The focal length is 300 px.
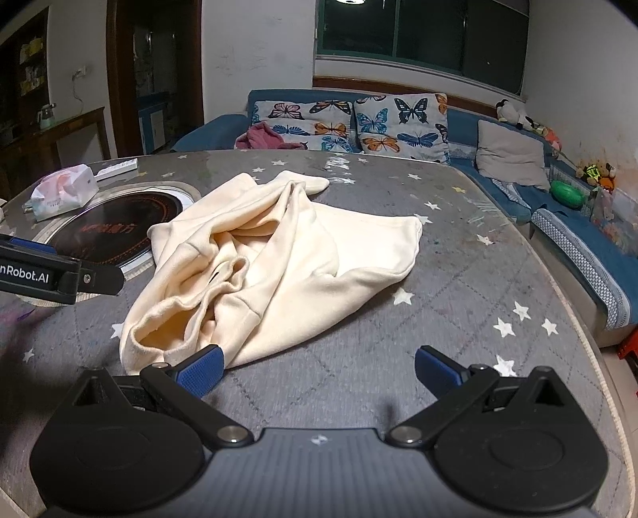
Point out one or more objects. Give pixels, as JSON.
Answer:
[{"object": "blue fabric sofa", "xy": [598, 255]}]

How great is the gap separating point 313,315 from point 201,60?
2.176 meters

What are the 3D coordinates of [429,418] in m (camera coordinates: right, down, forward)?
(0.026, 0.034, 0.061)

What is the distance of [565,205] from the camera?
136.8 cm

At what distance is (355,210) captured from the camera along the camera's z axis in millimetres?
380

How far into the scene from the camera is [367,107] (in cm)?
159.3

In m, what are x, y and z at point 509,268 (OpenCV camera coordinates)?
(0.222, -0.009, 0.296)

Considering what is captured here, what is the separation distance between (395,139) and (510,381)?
6.002 ft

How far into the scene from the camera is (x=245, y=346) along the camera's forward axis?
0.640ft

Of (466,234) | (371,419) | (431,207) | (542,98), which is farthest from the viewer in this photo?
(542,98)

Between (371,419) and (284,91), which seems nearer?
(371,419)

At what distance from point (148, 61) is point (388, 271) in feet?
13.496

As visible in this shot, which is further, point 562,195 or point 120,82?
point 120,82

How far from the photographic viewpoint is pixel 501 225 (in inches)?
15.11

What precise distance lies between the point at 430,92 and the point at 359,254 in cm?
243.7

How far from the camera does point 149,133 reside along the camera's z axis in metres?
2.554

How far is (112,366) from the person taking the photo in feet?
0.584

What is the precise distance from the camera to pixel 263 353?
0.196m
